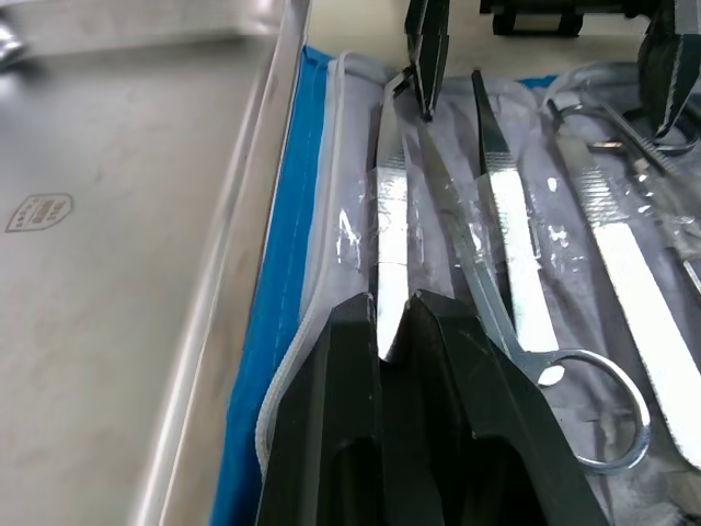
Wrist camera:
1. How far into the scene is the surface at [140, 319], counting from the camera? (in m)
0.123 metres
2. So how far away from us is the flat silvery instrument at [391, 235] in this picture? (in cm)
11.5 centimetres
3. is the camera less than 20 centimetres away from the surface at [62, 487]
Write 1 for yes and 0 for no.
1
